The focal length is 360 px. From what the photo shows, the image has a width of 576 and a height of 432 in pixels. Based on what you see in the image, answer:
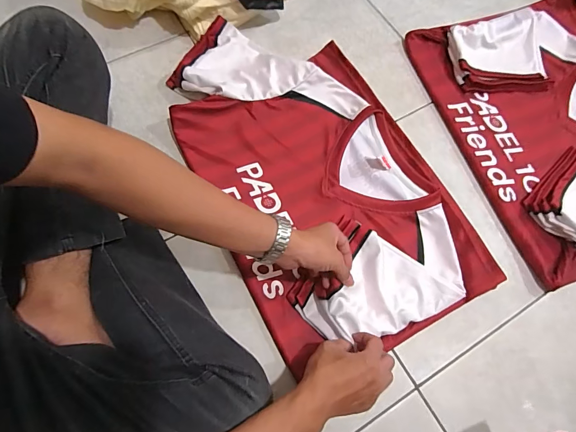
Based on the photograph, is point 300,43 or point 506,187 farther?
point 300,43

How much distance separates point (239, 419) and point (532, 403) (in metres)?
0.445

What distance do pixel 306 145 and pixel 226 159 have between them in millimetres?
150

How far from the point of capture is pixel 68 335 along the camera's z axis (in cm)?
46.3

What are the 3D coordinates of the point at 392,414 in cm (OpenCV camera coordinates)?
(15.3, 29.1, 52.2)

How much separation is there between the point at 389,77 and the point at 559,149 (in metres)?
0.345

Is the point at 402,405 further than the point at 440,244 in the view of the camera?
No

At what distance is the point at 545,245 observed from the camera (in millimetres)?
602

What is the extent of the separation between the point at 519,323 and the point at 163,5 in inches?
34.38

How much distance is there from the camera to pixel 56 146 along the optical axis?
29.8cm

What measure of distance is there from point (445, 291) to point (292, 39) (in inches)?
23.12

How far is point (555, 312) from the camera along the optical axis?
22.49 inches

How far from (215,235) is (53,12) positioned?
39.2 centimetres

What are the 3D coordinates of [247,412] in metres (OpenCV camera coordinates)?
(-0.047, 0.226, 0.409)

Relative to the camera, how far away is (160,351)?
1.439 feet

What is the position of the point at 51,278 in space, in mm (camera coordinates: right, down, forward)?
(-313, 83, 471)

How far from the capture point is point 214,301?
1.855 ft

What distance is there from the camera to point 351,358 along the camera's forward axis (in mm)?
444

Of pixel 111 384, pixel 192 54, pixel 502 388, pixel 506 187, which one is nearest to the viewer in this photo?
pixel 111 384

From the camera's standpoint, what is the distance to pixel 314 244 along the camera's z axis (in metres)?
0.469

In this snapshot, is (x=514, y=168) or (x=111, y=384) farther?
(x=514, y=168)

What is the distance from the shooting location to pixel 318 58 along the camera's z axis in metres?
0.727

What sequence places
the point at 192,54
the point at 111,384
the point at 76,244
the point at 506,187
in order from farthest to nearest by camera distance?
1. the point at 192,54
2. the point at 506,187
3. the point at 76,244
4. the point at 111,384
